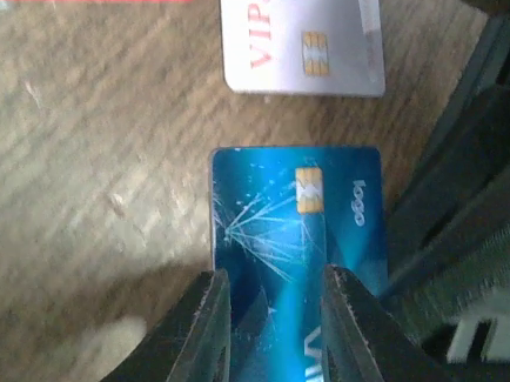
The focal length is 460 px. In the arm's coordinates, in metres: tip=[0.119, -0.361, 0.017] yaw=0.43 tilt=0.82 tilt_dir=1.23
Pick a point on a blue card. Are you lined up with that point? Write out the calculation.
Blue card: at (295, 210)
Spot straight below the gripper: (243, 287)
Error right in the picture ≈ 0.012 m
Error up in the picture ≈ 0.017 m
Picture right, in the arm's axes = (cos(yaw), sin(yaw)) = (cos(0.43), sin(0.43)) = (0.909, 0.417)
Picture up, in the arm's axes = (-sin(yaw), cos(yaw)) = (-0.417, 0.909)
Move = error right × picture right + error up × picture up = 0.012 × (0.909, 0.417) + 0.017 × (-0.417, 0.909) = (0.004, 0.020) m
Goal = tip + move = (0.119, -0.361) + (0.004, 0.020) = (0.123, -0.341) m
Length of the move = √(0.004² + 0.020²) = 0.02040 m
Lined up (within 0.02 m)? 0.02040 ≥ 0.02, so no
